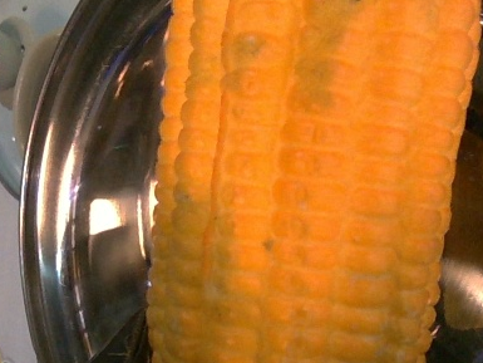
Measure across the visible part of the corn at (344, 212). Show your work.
Physical size: about 4.3 cm
Opposite edges: (158, 198), (448, 220)
Size in the image = sqrt((448 - 158)^2 + (220 - 198)^2) = 291 px
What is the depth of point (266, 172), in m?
0.069
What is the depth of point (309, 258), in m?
0.068
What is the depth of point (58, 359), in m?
0.210
